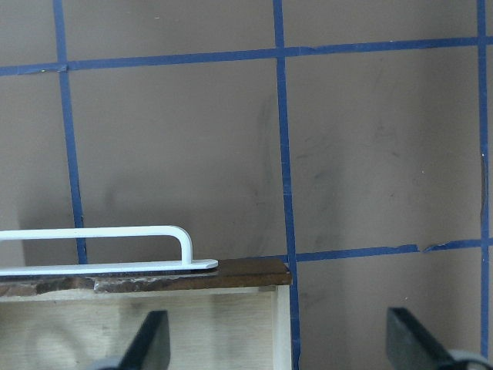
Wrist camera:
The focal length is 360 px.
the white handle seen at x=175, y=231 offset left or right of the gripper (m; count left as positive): 0.070
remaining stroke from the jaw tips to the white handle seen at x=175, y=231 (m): 0.126
